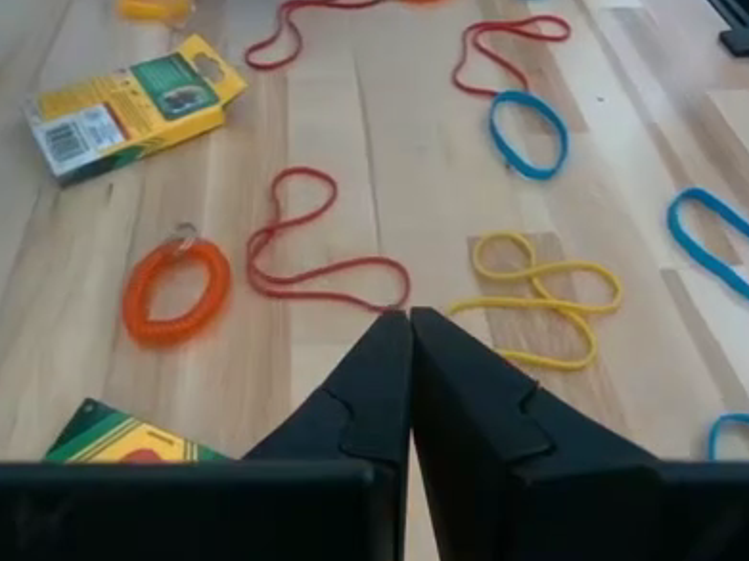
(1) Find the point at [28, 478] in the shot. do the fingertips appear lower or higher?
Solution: higher
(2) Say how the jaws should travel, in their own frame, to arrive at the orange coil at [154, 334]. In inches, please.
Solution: left by 3.8 in, down by 3.1 in, forward by 5.4 in
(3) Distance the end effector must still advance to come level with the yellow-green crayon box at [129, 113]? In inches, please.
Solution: 10.0 in
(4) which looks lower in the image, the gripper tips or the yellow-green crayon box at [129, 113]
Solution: the gripper tips
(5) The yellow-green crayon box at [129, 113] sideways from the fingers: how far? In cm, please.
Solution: left by 13.9 cm
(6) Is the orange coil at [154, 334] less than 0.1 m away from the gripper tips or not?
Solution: no
